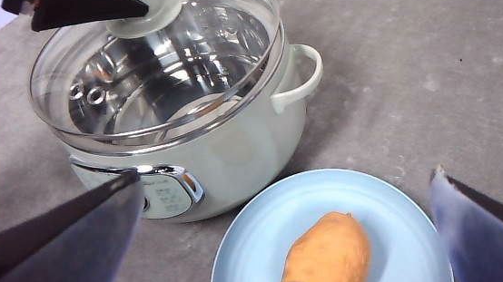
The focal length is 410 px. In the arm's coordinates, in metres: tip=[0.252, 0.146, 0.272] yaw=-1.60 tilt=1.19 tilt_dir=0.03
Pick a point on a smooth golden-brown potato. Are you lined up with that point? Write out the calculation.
Smooth golden-brown potato: at (327, 261)
Going straight down, the gripper lands: below the picture
Error right in the picture ≈ 0.005 m
Error up in the picture ≈ 0.065 m
Picture right, in the arm's axes = (cos(yaw), sin(yaw)) = (cos(-1.60), sin(-1.60)) = (-0.029, -1.000)
Picture up, in the arm's axes = (-sin(yaw), cos(yaw)) = (1.000, -0.029)
Move = error right · picture right + error up · picture up = 0.005 · (-0.029, -1.000) + 0.065 · (1.000, -0.029) = (0.065, -0.007) m
Target = tip + move = (0.252, 0.146) + (0.065, -0.007) = (0.317, 0.139) m
Length of the move = √(0.065² + (-0.007)²) = 0.065 m
Lined up (within 0.02 m)? 0.065 ≥ 0.02, so no
